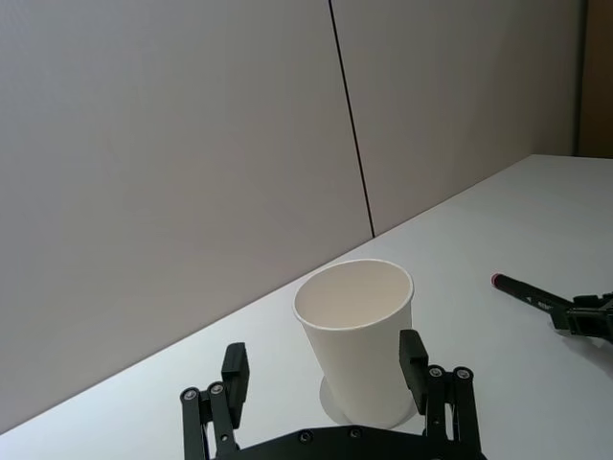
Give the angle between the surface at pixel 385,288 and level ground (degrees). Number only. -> 79
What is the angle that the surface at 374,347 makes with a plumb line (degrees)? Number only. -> 5
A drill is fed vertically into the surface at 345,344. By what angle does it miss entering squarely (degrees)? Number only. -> 82
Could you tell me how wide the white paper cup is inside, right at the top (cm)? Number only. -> 8
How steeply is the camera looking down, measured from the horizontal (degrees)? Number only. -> 24
